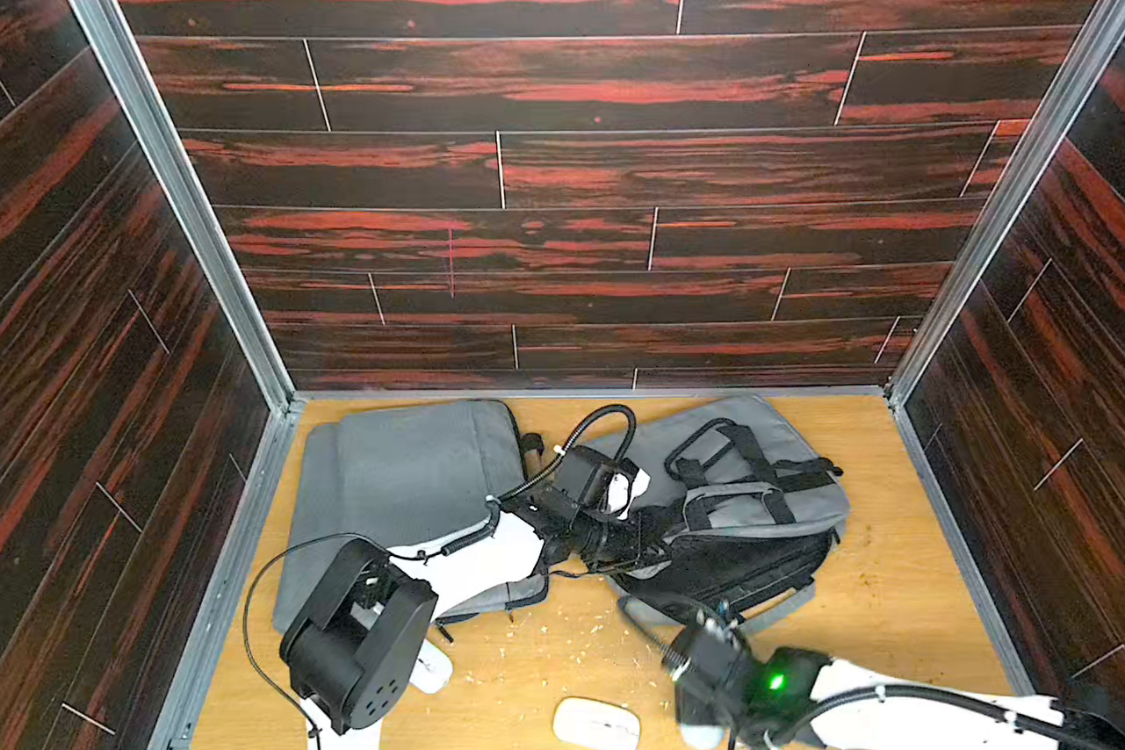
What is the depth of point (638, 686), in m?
0.89
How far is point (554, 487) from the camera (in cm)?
73.5
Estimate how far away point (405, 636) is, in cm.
48.7
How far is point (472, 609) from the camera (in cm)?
91.1
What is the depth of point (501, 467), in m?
1.03
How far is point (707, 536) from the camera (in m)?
0.87
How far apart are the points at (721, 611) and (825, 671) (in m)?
0.18
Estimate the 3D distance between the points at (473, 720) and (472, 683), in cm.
4.8
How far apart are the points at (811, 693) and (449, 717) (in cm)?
47.9
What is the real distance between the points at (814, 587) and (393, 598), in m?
0.70
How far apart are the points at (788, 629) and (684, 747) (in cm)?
23.6
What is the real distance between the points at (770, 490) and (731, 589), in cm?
15.7
